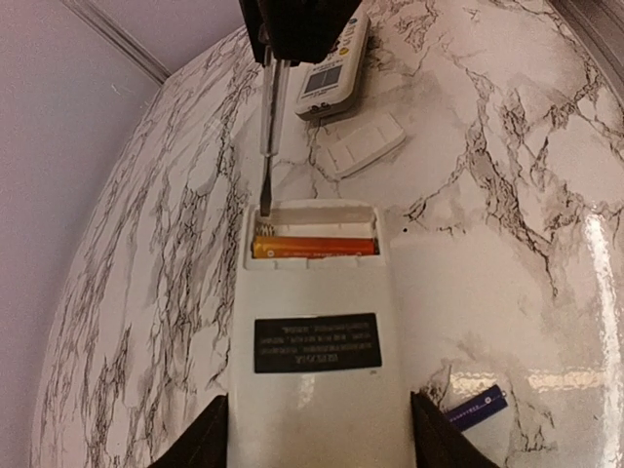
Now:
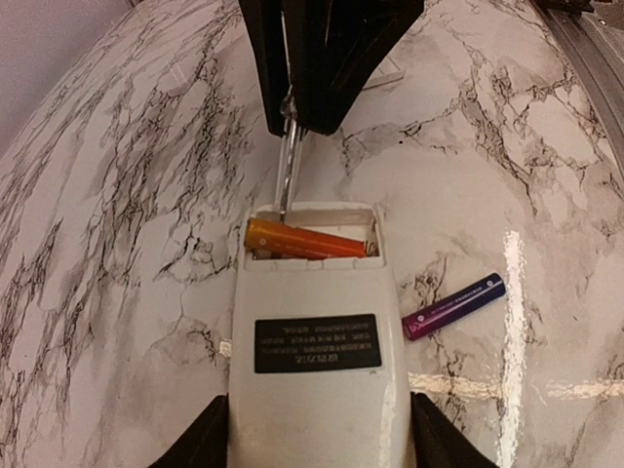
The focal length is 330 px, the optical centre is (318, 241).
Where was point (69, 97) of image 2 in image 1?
[120, 194]
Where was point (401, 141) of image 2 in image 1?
[405, 229]
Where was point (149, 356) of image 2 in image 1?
hidden
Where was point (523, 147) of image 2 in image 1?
[542, 204]
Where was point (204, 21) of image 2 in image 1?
[220, 99]
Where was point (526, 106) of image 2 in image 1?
[545, 141]
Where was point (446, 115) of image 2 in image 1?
[452, 182]
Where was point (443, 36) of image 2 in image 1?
[443, 67]
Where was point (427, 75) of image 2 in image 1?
[430, 129]
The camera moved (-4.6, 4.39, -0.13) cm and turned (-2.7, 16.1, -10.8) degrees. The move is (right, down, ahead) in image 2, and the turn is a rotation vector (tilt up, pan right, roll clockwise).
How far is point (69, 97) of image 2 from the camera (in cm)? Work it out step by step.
Match in image 1: (120, 194)
Lens distortion: too large to triangulate
Estimated depth ≈ 34.0 cm
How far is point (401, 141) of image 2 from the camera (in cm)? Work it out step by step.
Match in image 1: (405, 229)
Lens distortion: small
Corrected for the turn = (405, 229) rotated by (2.7, -16.1, 10.8) degrees = (313, 221)
Parallax in x = 313 - 401 = -88 px
Pixels from centre = 313 - 318 = -5 px
Depth = (focal length * move right - pixels from centre * move ahead) / parallax = (330 * (-4.6) - (-5) * (-0.13)) / (-88) = (-1518 - 0.65) / (-88) = -1518.65 / (-88) = 17.3 cm
